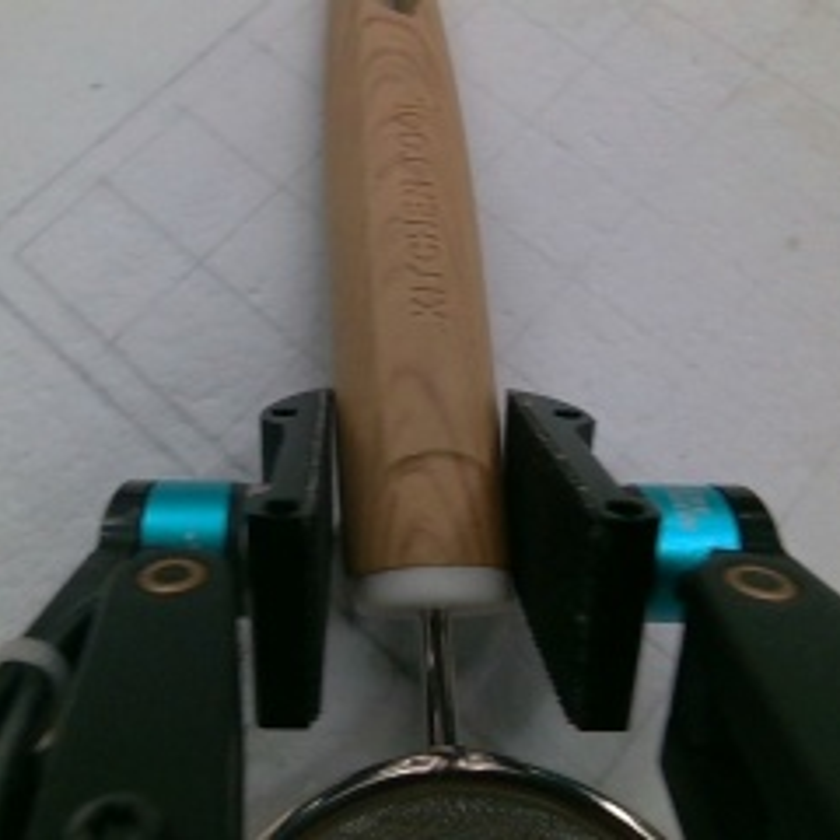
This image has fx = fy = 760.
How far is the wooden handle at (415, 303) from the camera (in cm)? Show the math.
Real size: about 1.9 cm
Opposite edges: (335, 309), (485, 298)
Size in pixels = sqrt((485 - 335)^2 + (309 - 298)^2) = 150 px
Distance from the camera = focal length * real size / size in pixels = 760 * 1.9 / 150 = 9.6 cm
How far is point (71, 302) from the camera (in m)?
0.124
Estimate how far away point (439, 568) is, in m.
0.084
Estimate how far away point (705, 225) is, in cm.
13.0
